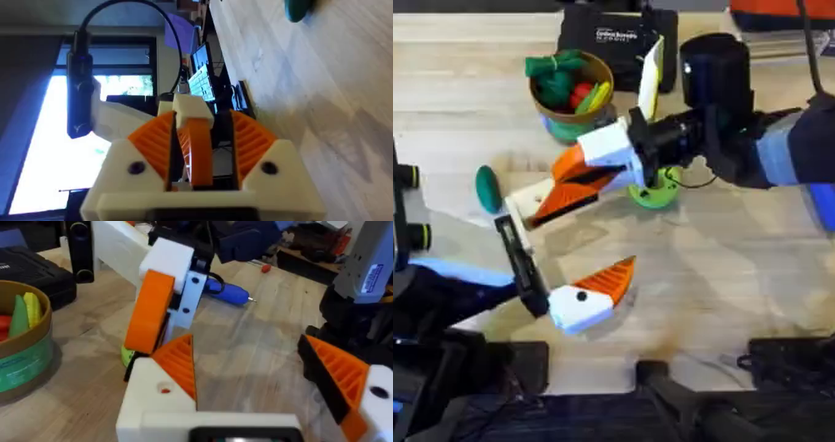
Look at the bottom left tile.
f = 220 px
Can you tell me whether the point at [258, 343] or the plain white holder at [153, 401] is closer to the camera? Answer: plain white holder at [153, 401]
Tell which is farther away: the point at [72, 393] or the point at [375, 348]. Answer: point at [375, 348]
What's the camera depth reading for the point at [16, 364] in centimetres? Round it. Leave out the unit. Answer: 24
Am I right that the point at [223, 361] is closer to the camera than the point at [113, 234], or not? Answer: no
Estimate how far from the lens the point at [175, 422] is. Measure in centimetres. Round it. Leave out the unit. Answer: 8
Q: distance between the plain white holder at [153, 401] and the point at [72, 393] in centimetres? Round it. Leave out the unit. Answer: 25
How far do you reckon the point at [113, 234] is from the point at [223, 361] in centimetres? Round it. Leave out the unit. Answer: 27
